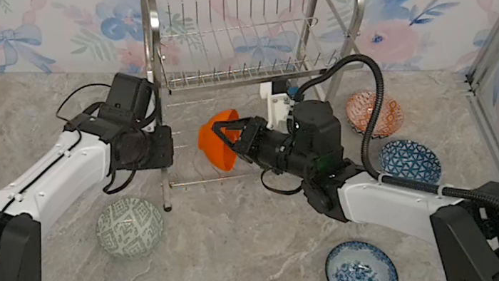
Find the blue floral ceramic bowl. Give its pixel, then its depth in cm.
(360, 274), 91.5 cm
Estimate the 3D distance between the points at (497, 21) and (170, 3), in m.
0.69
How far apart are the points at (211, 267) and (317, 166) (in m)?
0.30
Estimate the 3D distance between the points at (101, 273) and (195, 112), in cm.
40.4
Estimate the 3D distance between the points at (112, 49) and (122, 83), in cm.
48.4
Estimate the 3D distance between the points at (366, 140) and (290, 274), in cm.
33.2
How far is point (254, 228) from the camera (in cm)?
98.6
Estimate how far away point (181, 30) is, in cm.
116.3
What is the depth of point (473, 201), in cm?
56.6
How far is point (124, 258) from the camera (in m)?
0.94
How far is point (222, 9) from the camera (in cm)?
114.4
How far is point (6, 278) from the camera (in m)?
0.49
